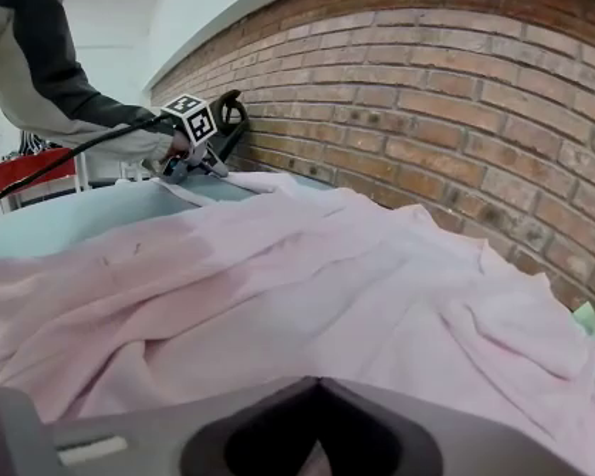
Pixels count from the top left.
Between pixel column 406, row 85 and pixel column 327, row 162, which is further from where the shot was taken?
a: pixel column 406, row 85
b: pixel column 327, row 162

b

Give me the range from the camera to pixel column 361, row 176.
a: 189.9 centimeters
b: 103.0 centimeters
c: 55.9 centimeters
d: 30.3 centimeters

c

Give me the range from the camera to pixel column 411, row 164.
a: 45.6 centimeters
b: 27.6 centimeters
c: 75.3 centimeters
d: 16.7 centimeters

a

Q: distance between pixel column 327, row 162 and pixel column 361, row 176?
a: 8.6 centimeters
b: 12.8 centimeters
c: 5.8 centimeters

b

Which is at less depth: pixel column 388, row 84 or pixel column 250, row 354?
a: pixel column 250, row 354
b: pixel column 388, row 84

a

depth of pixel column 212, row 361
a: 5.6 centimeters
b: 23.9 centimeters
c: 11.6 centimeters
d: 49.3 centimeters

c

Roughly how far is pixel column 406, row 85 from pixel column 250, row 354 in the actual scene?
a: 98.0 centimeters
b: 60.3 centimeters

b

Estimate the distance that separates pixel column 411, row 164 and pixel column 388, row 84.
a: 13.5 centimeters
b: 21.3 centimeters

b

